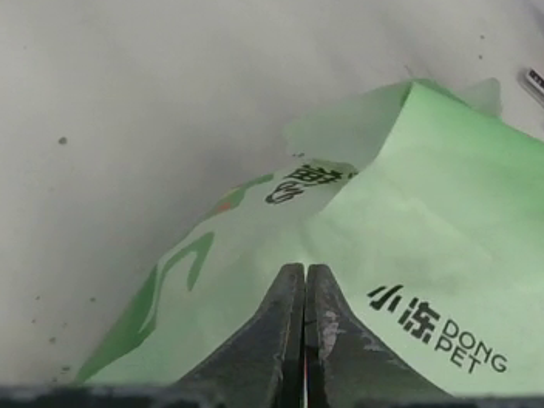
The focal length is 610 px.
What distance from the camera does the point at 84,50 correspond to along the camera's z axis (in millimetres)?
460

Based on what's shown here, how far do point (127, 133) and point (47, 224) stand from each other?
0.086 meters

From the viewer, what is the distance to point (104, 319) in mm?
410

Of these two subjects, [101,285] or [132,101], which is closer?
[101,285]

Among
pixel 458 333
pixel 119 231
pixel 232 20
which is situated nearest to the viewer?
pixel 458 333

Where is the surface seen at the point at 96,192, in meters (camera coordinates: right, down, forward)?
(-0.123, -0.008, 0.433)

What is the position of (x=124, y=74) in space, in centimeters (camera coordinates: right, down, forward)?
(-11.1, -9.8, 46.2)

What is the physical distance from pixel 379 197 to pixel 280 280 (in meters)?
0.064

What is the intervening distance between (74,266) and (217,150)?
0.132 meters

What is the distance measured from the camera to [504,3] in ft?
1.903

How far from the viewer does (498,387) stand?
22.8cm

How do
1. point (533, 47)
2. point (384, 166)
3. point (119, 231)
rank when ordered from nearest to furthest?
point (384, 166) < point (119, 231) < point (533, 47)

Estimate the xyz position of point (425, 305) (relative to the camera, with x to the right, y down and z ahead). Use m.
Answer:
(0.057, 0.038, 0.222)

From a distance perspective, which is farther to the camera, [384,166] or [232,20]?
[232,20]

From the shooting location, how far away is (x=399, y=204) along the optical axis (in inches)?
7.35

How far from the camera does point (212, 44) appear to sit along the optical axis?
48.8 cm

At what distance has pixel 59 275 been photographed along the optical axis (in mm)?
411

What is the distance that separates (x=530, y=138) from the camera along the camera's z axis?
19.6 cm

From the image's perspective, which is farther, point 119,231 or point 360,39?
point 360,39

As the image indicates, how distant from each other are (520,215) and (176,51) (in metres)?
0.339

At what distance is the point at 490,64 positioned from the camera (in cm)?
55.3

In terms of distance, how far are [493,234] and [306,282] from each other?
105 millimetres

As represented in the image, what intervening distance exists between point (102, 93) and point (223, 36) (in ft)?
0.356
